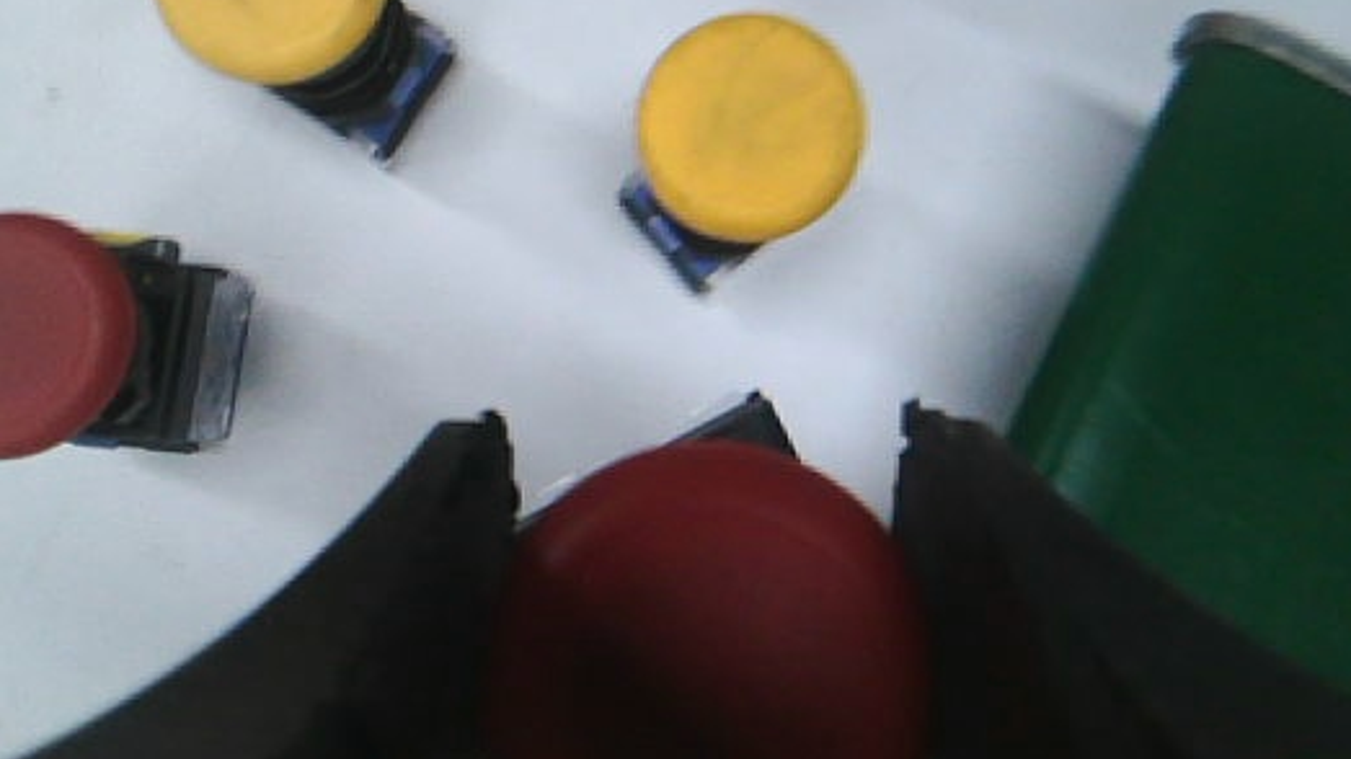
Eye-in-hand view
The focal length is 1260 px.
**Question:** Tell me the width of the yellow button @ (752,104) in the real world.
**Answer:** about 3.7 cm

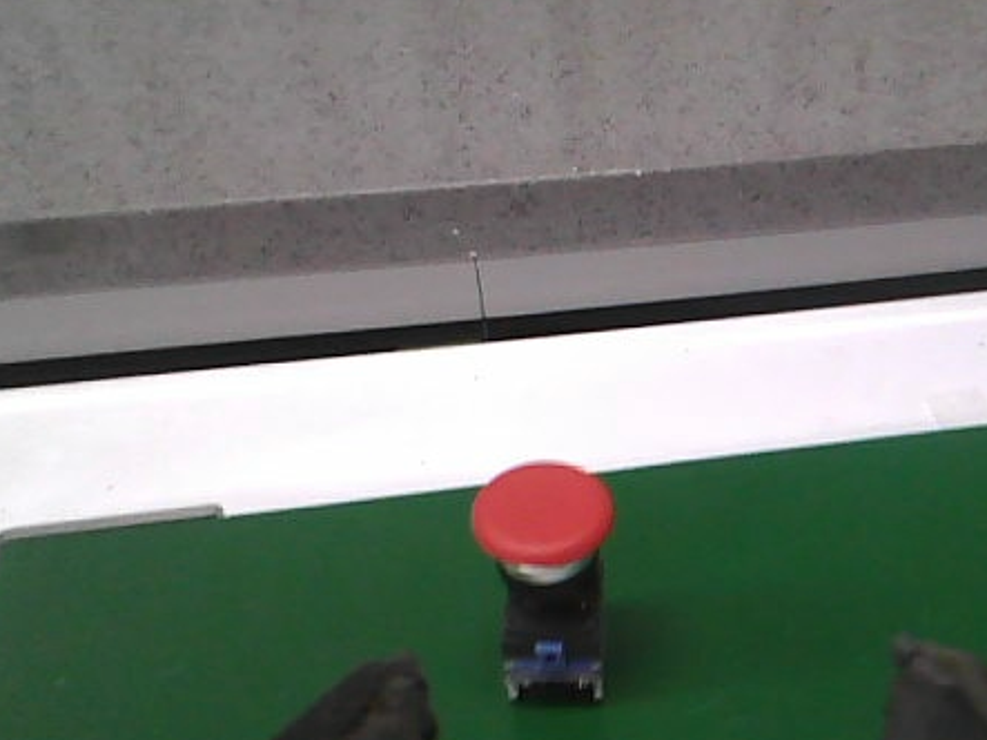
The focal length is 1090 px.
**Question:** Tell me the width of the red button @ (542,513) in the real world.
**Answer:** about 3.8 cm

